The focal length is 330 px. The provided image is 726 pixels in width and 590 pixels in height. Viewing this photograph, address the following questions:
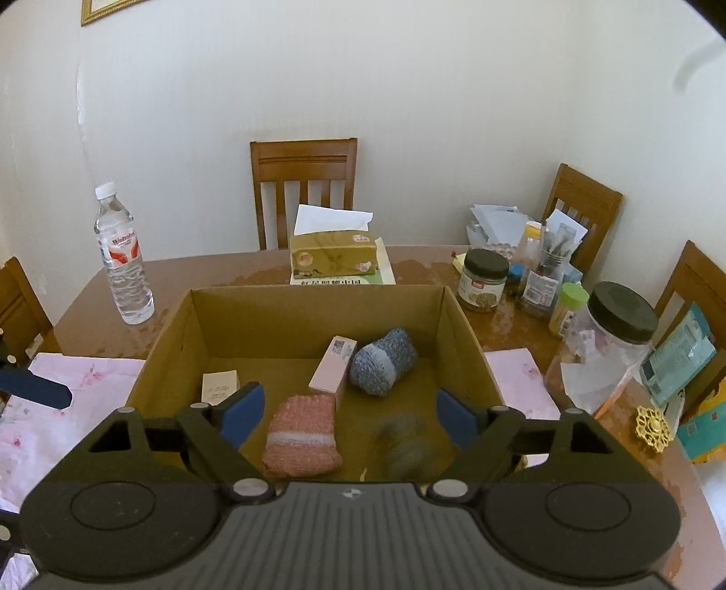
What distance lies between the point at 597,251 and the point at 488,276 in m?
0.931

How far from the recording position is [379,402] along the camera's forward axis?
36.1 centimetres

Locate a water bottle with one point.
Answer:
(122, 259)

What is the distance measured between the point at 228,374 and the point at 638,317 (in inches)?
17.81

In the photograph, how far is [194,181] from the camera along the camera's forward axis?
114.4cm

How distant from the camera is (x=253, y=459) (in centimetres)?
29.8

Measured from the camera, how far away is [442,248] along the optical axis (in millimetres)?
683

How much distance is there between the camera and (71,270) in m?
1.269

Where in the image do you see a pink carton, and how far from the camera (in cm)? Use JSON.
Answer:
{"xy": [334, 370], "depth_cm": 34.8}

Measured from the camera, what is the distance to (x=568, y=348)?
33.1 centimetres

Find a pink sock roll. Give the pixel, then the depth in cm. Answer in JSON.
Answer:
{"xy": [301, 435], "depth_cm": 28.9}

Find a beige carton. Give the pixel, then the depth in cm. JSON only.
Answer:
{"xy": [221, 385], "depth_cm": 34.2}

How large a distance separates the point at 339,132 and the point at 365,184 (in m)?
0.229

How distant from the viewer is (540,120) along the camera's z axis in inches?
42.49

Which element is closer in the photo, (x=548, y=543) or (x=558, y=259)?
(x=548, y=543)

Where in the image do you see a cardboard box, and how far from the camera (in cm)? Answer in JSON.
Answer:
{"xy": [466, 336], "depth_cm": 30.2}

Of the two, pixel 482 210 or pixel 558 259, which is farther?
pixel 482 210

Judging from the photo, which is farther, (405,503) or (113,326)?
(113,326)

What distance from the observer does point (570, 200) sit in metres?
1.131

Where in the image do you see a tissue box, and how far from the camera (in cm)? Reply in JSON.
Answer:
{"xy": [334, 253], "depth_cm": 50.7}

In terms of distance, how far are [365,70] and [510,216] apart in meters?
0.762

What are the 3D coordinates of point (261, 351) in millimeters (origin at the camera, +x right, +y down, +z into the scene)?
(-110, 49, 402)

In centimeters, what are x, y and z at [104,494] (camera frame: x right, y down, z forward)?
(-4.7, 3.5, 4.4)
